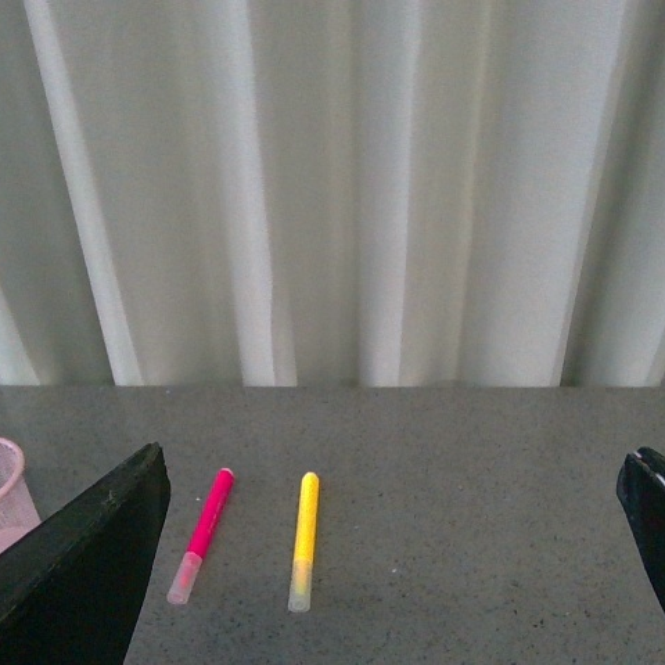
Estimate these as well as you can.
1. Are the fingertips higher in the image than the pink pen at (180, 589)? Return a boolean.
True.
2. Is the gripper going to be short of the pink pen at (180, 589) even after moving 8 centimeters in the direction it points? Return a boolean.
True
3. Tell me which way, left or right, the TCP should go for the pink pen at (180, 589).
Left.
